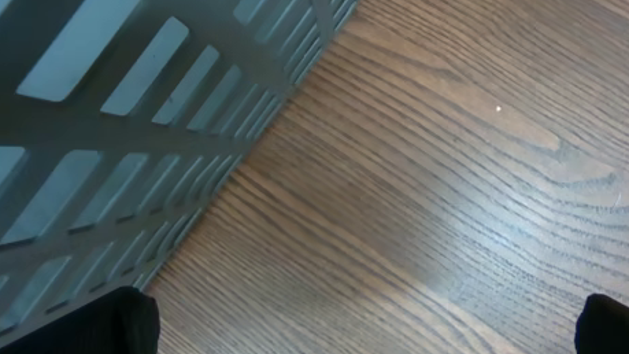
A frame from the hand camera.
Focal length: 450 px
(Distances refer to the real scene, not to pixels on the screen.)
The direct distance between the spot at pixel [603, 52] and the spot at pixel [378, 272] works out to 19.9 centimetres.
The direct distance between the spot at pixel [541, 342] and the spot at pixel [188, 222] works out to 22.8 centimetres.
The direct distance between the spot at pixel [588, 253] and the spot at pixel [359, 244] works out to 14.2 centimetres.
The distance from the camera to the spot at pixel [359, 244] is 28.3 centimetres.
